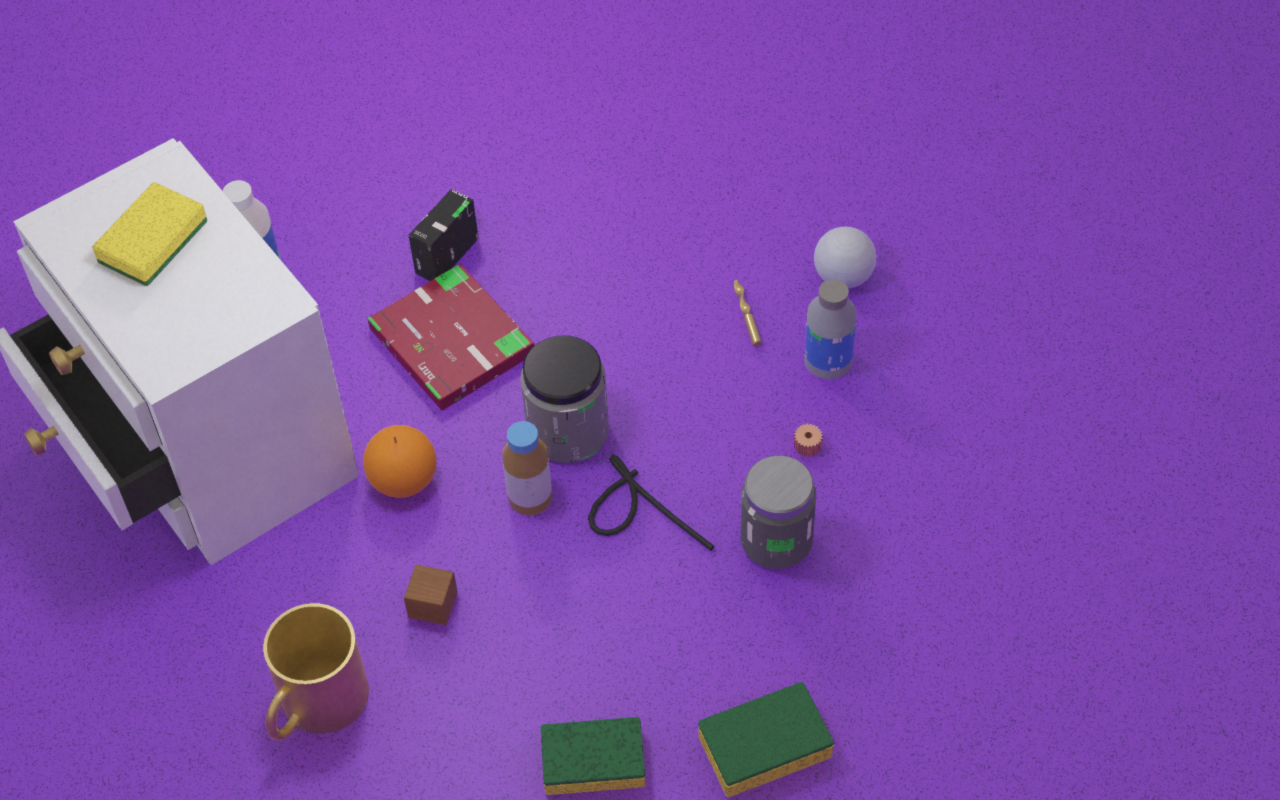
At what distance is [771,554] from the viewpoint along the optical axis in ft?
6.733

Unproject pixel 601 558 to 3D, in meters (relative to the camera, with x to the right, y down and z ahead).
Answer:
(-0.038, 0.157, 2.092)

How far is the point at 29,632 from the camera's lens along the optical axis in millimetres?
2060

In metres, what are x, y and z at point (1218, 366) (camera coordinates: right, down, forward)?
(0.607, -0.035, 2.209)

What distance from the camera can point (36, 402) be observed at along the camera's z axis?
6.733ft

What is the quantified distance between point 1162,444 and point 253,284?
92.7 centimetres

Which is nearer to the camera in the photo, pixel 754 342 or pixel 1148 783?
pixel 1148 783

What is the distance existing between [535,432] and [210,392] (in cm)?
32.0

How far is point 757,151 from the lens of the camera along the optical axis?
2.403 m

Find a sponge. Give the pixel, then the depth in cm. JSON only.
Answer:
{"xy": [765, 739], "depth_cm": 193.8}

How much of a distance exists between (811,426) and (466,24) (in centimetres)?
72.2

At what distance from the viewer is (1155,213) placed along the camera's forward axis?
2334 millimetres

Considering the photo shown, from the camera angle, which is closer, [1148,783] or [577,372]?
[1148,783]

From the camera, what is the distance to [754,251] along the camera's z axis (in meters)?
2.317

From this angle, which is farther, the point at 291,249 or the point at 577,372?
the point at 291,249

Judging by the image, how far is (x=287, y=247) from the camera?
2339 millimetres

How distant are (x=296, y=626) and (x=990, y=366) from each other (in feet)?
2.536

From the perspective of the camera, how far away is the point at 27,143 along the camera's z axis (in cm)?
244.1
